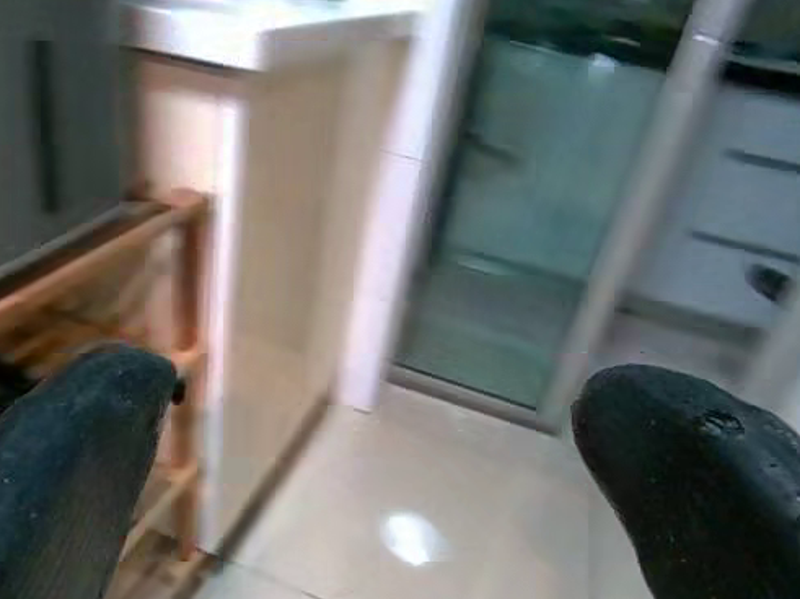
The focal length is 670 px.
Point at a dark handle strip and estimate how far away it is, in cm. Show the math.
Pixel: (43, 98)
Edges: (39, 41), (49, 211)
Span in pixels = √((49 - 39)² + (211 - 41)²) = 170 px
Real span ≈ 11.3 cm
Depth = focal length × real span / span in pixels = 670 × 11.3 / 170 = 44.5 cm
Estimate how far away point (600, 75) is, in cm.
107.7
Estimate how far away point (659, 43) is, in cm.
102.9
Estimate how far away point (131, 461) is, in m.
0.089
